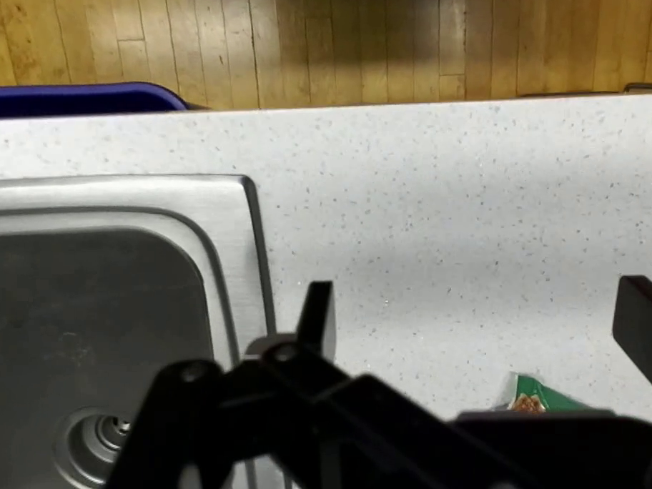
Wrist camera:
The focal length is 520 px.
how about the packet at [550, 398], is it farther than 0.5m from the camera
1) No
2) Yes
1) No
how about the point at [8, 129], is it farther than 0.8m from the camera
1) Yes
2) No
2) No
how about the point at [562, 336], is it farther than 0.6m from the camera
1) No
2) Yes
1) No
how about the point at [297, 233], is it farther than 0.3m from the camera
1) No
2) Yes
2) Yes
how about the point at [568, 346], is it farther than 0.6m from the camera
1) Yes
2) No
2) No
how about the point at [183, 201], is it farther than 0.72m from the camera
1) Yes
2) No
2) No
